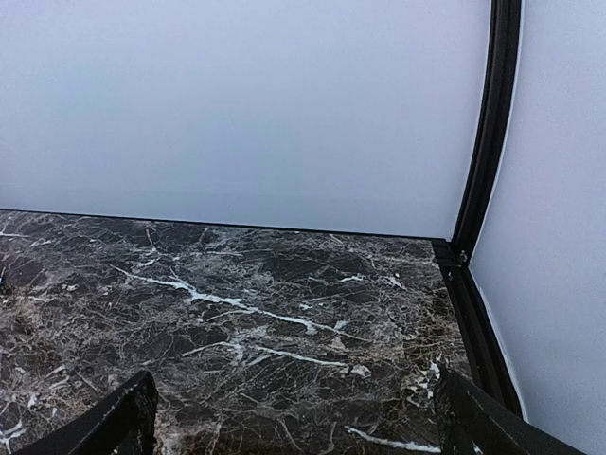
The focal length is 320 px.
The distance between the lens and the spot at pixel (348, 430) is 209 millimeters.
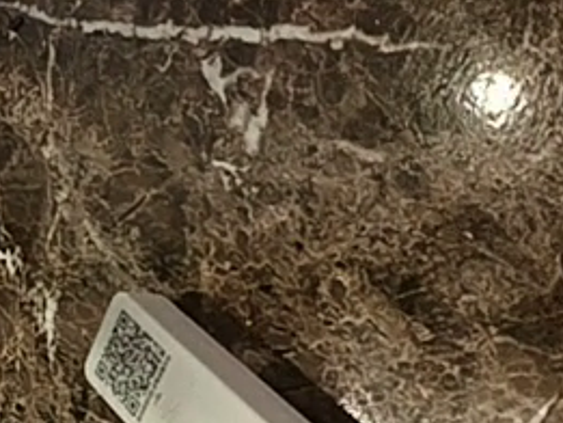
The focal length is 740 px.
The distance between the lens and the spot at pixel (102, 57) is 296 millimeters.
